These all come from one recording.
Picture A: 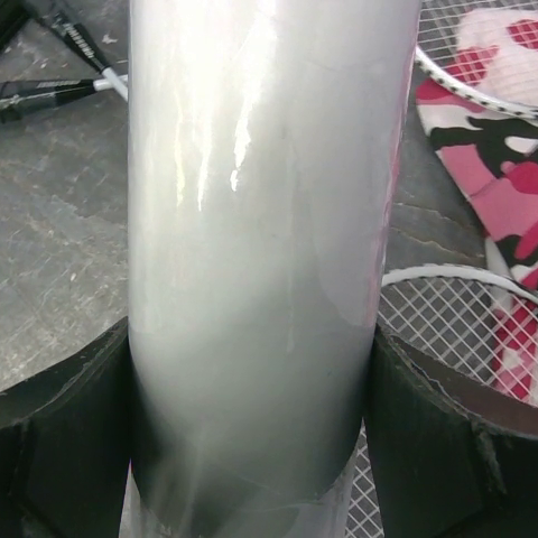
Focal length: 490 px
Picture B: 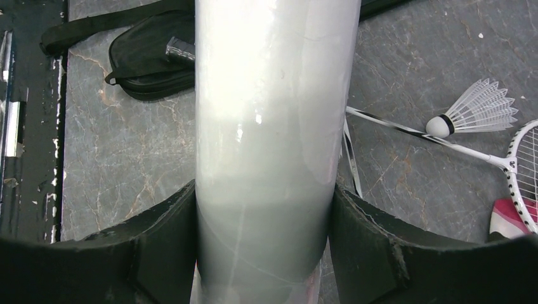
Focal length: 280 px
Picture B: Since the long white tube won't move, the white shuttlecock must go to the left in the image to meet it.
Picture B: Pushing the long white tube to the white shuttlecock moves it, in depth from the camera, farther
